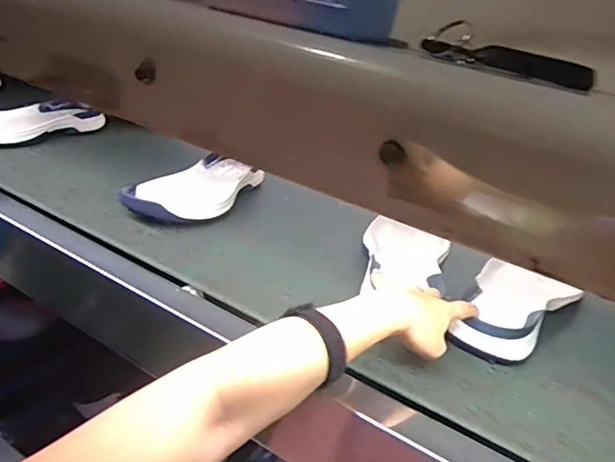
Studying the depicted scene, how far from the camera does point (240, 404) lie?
35.3 centimetres

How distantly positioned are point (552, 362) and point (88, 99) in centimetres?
57.6

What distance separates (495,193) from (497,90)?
0.168 ft

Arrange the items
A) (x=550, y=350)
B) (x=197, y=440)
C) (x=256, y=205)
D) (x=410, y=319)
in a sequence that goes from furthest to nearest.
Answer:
(x=256, y=205), (x=550, y=350), (x=410, y=319), (x=197, y=440)

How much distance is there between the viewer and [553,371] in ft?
2.02

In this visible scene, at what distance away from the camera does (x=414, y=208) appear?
0.877 feet

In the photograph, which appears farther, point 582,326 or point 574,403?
point 582,326

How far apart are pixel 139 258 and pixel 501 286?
0.47 metres

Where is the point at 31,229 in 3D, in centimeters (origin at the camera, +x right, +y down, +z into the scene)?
(-33.7, -0.2, 64.0)

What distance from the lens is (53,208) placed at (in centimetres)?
70.8

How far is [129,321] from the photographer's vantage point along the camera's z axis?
0.84 meters

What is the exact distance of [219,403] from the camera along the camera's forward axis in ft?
1.13

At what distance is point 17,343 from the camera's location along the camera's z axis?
1.14m

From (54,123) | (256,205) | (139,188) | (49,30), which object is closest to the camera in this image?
(49,30)

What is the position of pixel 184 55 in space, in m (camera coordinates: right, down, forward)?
(-0.076, -0.109, 0.328)

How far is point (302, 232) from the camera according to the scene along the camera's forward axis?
879 mm

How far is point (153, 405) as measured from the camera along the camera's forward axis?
0.33 meters

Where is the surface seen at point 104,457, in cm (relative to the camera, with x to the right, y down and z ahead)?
(-11.5, 12.9, 30.0)

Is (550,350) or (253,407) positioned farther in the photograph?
(550,350)

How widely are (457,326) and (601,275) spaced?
370 mm

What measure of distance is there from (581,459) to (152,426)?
1.238 ft

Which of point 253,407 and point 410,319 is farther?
point 410,319
